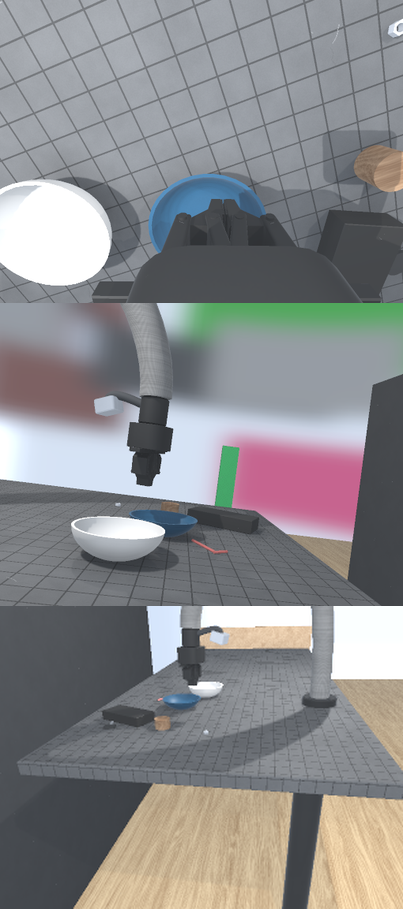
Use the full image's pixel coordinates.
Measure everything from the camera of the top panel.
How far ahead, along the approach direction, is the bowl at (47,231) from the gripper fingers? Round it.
6 cm
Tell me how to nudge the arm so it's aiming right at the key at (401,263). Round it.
20 cm to the right and 11 cm down
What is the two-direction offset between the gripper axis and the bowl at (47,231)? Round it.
17 cm to the left and 6 cm down
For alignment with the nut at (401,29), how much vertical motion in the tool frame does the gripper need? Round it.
12 cm up
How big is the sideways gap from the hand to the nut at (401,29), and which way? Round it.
14 cm to the right
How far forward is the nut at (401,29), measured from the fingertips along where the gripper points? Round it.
7 cm
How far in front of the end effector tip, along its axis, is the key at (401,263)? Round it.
7 cm
